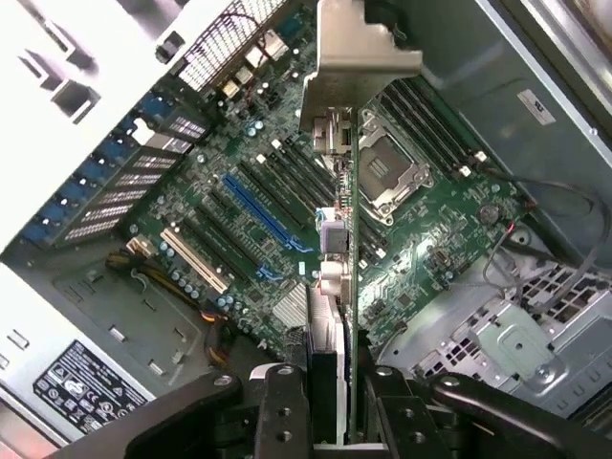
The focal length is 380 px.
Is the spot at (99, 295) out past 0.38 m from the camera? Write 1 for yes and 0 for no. 0
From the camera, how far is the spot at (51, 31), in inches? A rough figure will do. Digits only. 14
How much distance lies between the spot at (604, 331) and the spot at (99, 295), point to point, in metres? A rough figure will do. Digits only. 0.43
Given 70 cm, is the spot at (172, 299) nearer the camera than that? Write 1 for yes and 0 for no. 1
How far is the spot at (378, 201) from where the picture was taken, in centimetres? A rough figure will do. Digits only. 38
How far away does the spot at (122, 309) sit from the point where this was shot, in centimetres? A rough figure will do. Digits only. 30
